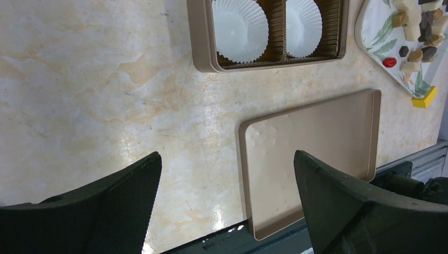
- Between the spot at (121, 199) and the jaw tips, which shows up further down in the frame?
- the spot at (121, 199)
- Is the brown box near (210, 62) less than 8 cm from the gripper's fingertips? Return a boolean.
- false
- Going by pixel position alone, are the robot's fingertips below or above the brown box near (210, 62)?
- below
